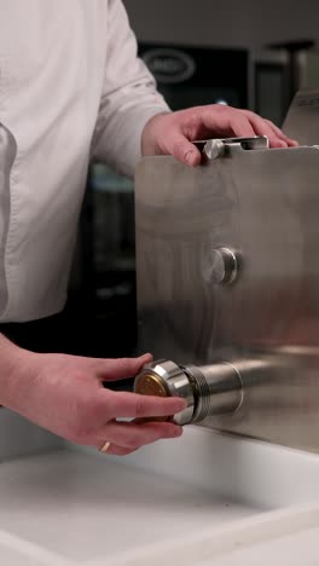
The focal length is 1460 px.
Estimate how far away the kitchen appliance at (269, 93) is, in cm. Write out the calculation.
Edge pixels: (279, 50), (279, 127)
Physical size ~ 30.4 cm
Size in pixels = 127 - 50 = 77 px
Distance = focal length * physical size / size in pixels = 1460 * 30.4 / 77 = 576.4 cm
